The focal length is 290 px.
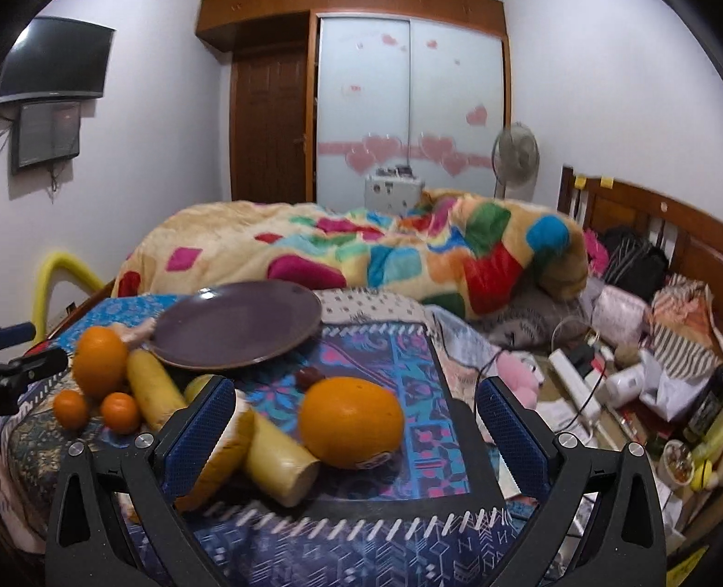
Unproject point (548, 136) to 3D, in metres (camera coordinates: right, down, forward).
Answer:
(1.177, -0.996, 1.309)

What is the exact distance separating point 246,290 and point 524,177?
1826mm

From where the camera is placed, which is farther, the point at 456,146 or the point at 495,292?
the point at 456,146

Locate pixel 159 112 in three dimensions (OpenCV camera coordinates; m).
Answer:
(-1.373, -1.261, 1.298)

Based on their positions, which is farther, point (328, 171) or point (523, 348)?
point (328, 171)

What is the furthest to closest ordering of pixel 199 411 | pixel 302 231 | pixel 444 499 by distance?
pixel 302 231, pixel 444 499, pixel 199 411

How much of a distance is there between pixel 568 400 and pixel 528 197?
5.555ft

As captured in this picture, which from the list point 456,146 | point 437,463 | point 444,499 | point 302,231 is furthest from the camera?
point 456,146

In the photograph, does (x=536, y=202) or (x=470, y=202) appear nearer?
(x=470, y=202)

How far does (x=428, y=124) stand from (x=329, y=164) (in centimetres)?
80.4

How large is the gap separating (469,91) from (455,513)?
2389mm

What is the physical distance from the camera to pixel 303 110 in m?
2.23

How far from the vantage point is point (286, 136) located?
7.677 feet

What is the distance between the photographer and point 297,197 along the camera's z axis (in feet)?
8.51

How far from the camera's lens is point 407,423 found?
18.5 cm

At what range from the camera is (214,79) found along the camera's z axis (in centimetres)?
188.4

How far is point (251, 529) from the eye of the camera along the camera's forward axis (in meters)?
0.10

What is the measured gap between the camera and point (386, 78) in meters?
1.66

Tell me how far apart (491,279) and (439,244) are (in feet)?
0.87

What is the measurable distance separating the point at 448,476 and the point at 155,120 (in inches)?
88.36

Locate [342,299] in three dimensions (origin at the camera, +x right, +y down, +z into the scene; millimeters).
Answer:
(-23, 7, 348)

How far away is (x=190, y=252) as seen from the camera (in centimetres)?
61.0

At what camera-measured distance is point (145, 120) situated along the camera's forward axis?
1178 mm
